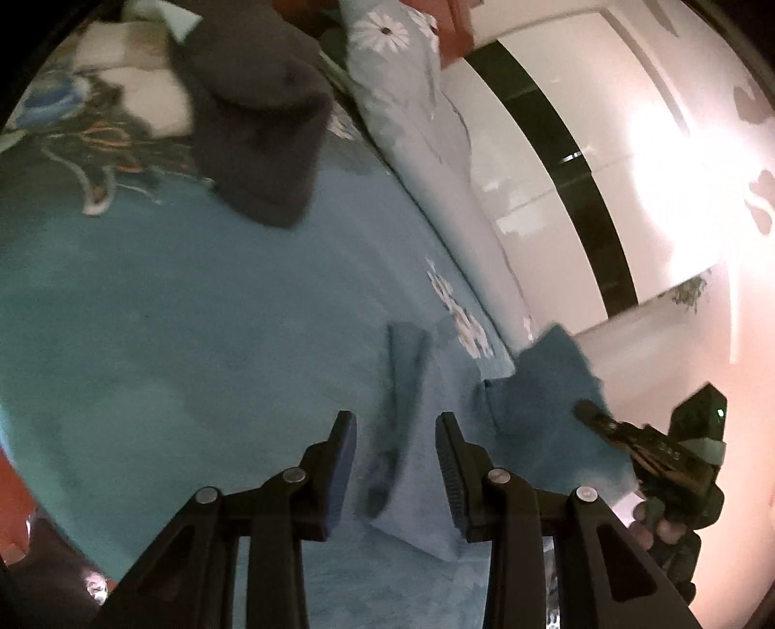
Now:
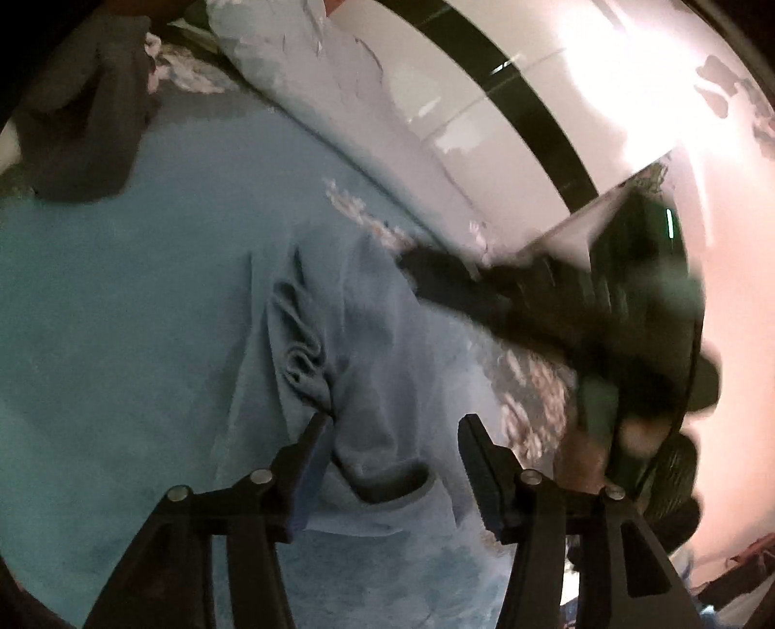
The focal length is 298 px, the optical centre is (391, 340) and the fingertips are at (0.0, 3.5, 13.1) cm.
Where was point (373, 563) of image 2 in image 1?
[436, 581]
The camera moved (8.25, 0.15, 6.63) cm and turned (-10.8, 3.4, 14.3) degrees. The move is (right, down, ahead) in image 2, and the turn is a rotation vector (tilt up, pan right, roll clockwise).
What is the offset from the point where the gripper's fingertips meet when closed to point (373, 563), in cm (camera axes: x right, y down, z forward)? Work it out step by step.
Match in image 1: (436, 581)
Lens distortion: too large to triangulate
Depth by eye ≈ 15.7 cm
Right of the camera ≈ -1.2 cm
Down from the camera ≈ 14.8 cm
Offset = (right, down, depth) − fingertips = (-1.2, 14.8, 15.7) − (0.0, 3.5, 13.1) = (-1.2, 11.3, 2.6) cm
Between the fingers? no
